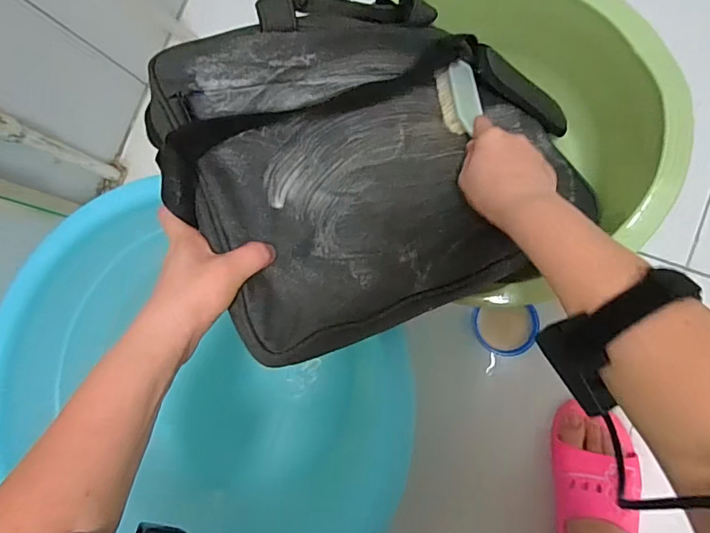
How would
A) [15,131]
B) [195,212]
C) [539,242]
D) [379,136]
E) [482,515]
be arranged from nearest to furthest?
1. [539,242]
2. [195,212]
3. [379,136]
4. [15,131]
5. [482,515]

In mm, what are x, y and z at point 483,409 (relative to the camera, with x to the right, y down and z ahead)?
(170, 187, 606)

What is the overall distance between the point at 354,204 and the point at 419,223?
0.06 meters

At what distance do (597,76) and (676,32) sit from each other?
24.5 cm

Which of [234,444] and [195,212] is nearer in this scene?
[195,212]

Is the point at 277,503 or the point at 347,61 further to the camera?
the point at 277,503

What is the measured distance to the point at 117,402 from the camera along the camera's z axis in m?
0.29

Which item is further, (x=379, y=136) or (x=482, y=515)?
(x=482, y=515)

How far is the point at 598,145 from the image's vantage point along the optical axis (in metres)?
0.51

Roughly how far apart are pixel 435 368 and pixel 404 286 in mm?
300

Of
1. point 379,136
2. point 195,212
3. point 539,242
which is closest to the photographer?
point 539,242

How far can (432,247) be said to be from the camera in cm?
40.1

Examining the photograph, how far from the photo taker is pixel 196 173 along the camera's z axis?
14.56 inches

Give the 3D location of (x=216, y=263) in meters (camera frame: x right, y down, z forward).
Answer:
(-0.099, -0.003, 0.337)

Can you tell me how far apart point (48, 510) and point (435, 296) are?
28.4cm

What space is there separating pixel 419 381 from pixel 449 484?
0.434 ft

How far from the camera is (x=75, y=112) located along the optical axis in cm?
62.9

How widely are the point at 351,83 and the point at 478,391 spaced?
0.42 meters

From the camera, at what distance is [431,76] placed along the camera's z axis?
495 mm

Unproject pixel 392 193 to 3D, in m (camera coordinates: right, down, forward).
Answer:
(0.036, -0.070, 0.431)

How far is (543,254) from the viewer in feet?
1.03

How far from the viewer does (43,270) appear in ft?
1.65

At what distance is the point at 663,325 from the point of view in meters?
0.25
